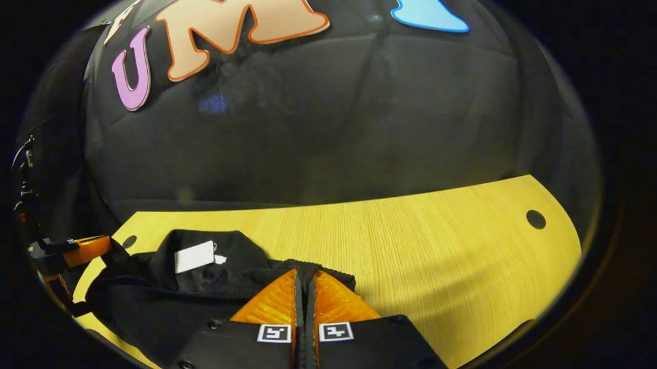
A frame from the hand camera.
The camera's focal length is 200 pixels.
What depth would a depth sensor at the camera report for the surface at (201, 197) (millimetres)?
468
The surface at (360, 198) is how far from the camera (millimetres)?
388
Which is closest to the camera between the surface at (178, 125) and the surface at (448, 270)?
surface at (448, 270)
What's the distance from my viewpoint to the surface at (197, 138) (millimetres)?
376
